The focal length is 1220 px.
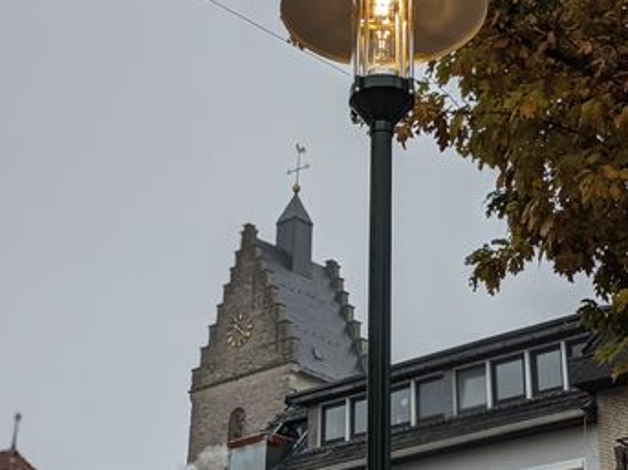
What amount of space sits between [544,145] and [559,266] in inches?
30.8

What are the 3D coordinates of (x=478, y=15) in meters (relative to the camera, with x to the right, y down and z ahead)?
(0.76, -1.01, 5.64)

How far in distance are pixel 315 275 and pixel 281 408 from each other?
448 inches

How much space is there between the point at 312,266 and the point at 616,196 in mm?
63523

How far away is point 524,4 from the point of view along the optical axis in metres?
7.75

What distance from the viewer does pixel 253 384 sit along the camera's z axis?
62841 millimetres

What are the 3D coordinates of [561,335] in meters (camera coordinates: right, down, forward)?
(4.34, 1.77, 21.51)

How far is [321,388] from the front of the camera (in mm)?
25365

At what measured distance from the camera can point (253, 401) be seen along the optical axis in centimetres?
6242

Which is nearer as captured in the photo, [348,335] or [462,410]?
[462,410]

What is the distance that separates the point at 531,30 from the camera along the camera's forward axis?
7411 mm

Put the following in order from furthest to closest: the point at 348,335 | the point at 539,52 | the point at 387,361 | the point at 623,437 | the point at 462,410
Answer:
1. the point at 348,335
2. the point at 462,410
3. the point at 623,437
4. the point at 539,52
5. the point at 387,361

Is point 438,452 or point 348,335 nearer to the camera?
point 438,452

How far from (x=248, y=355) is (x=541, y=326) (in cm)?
4258

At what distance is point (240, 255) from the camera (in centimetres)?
6724

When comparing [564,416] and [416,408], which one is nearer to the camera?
[564,416]

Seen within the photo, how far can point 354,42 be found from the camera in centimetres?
560

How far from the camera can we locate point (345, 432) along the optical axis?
24580 mm

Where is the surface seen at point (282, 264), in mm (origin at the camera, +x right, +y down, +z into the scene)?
(-1744, 1643, 68400)

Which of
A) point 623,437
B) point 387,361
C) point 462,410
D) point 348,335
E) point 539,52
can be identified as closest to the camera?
point 387,361

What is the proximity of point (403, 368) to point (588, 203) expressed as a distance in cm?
1688

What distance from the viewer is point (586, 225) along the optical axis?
7.49 metres

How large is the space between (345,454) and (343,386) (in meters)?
1.66
